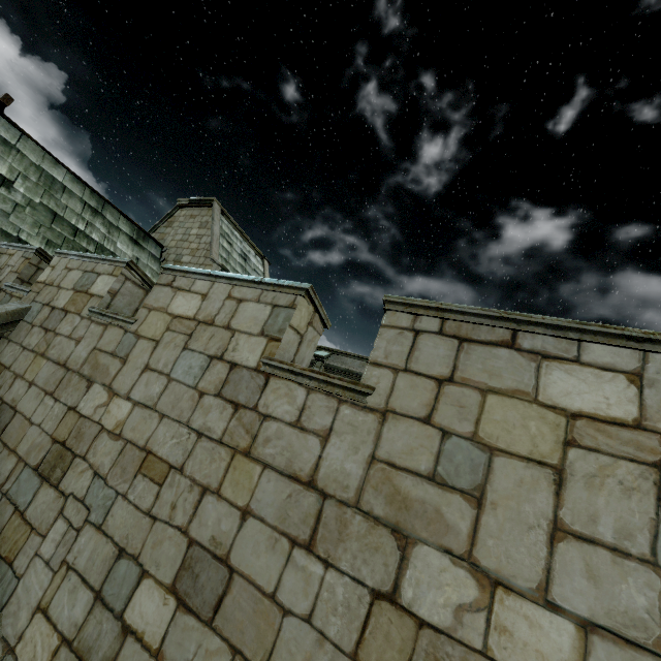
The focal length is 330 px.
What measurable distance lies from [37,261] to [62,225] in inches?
204

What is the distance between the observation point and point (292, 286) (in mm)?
3402

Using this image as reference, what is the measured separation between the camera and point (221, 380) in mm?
3230

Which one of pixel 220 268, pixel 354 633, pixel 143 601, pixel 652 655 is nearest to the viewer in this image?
pixel 652 655

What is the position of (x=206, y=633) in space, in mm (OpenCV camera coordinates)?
(-858, 2091, 2279)

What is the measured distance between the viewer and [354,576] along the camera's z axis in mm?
2102

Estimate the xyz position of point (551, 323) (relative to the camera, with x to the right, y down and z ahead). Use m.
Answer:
(1.54, -0.05, 2.31)

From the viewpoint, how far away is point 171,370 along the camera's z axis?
11.7 ft

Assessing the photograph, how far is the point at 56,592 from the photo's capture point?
2.86 meters

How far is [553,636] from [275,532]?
1.70m

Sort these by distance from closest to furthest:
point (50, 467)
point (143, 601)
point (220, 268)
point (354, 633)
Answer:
point (354, 633)
point (143, 601)
point (50, 467)
point (220, 268)

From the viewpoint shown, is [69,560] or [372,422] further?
[69,560]

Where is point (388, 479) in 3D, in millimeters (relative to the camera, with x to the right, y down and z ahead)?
(403, 1032, 2285)

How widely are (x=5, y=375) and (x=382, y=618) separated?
584cm

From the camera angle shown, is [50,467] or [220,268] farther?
[220,268]

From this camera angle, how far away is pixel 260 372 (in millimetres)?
3090

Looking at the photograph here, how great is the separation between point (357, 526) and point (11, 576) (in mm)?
3461

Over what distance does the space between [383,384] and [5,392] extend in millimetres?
5331

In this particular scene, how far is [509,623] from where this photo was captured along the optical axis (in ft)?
5.75

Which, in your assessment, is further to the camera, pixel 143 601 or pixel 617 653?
pixel 143 601

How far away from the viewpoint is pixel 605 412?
1996mm

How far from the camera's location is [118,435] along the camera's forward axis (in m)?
3.43

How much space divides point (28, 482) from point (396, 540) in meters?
4.02
